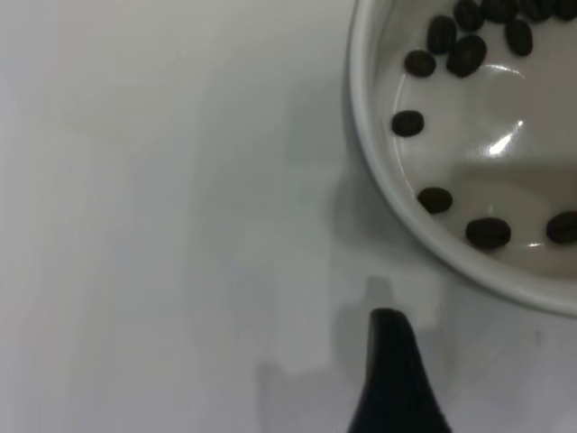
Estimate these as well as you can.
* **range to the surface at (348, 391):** 10 cm.
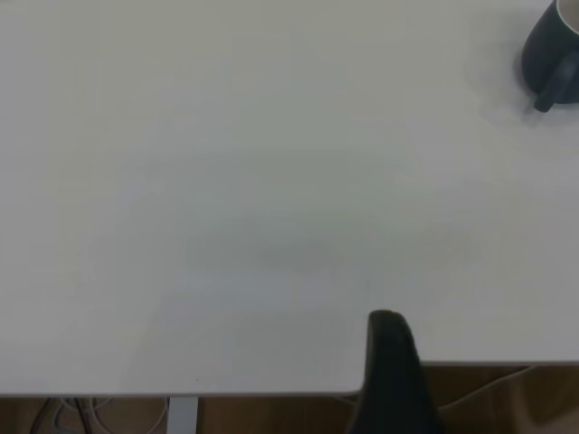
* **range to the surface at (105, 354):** 47 cm.
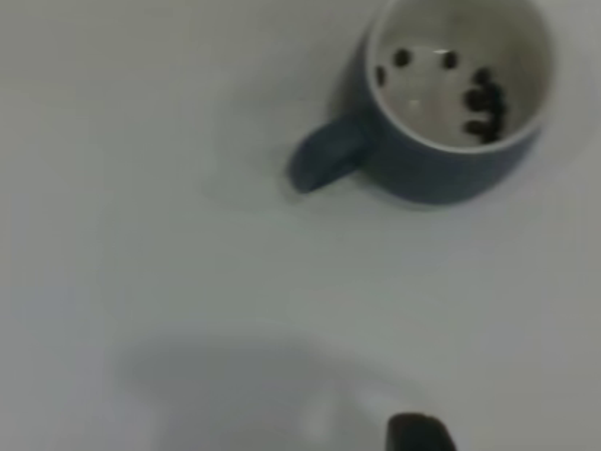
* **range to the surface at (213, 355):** 44 cm.
